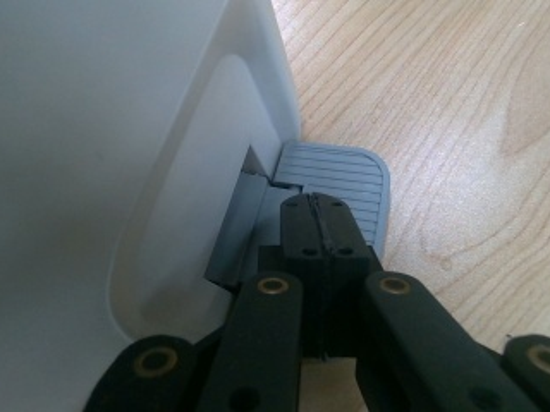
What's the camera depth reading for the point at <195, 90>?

~7.4 centimetres

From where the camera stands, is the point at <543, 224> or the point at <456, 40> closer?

the point at <543, 224>

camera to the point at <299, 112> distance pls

~14.4 centimetres

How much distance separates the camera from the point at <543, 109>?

~12.3 centimetres

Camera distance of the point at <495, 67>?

~13.3 centimetres

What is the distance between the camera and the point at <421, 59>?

~14.2 centimetres

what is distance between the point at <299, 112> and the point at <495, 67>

~7.2 centimetres

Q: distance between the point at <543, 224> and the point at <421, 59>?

~7.3 centimetres

